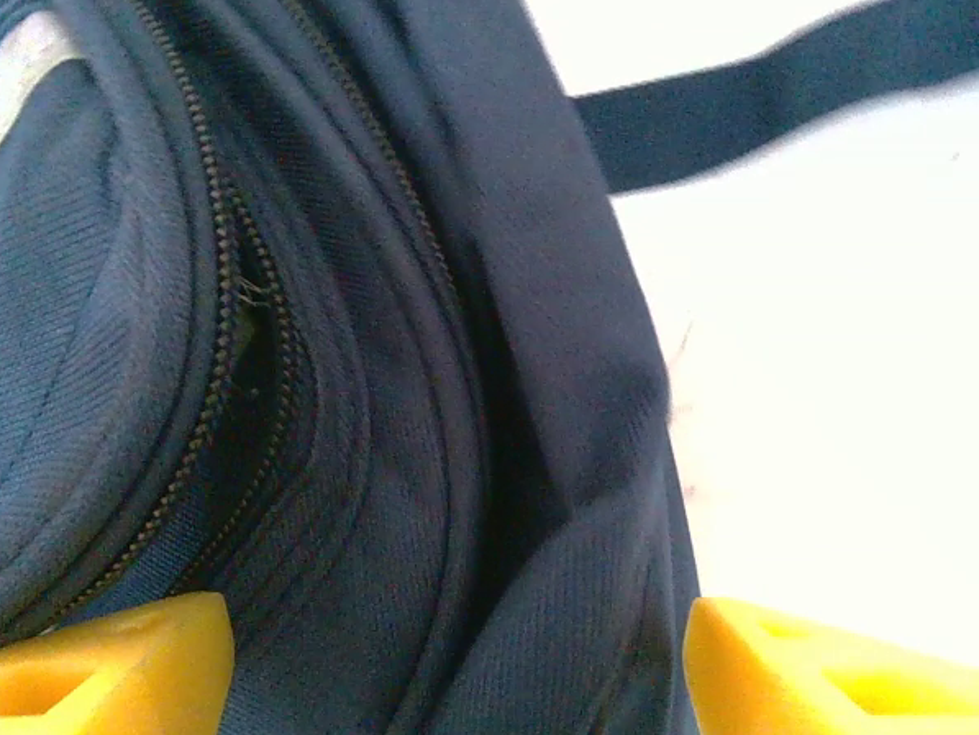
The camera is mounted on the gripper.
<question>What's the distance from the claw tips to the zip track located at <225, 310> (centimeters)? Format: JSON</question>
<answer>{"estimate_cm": 5.5}</answer>
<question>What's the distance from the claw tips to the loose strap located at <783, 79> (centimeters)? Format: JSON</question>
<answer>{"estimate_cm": 12.2}</answer>
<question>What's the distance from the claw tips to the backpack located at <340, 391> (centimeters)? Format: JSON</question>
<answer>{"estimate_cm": 3.8}</answer>
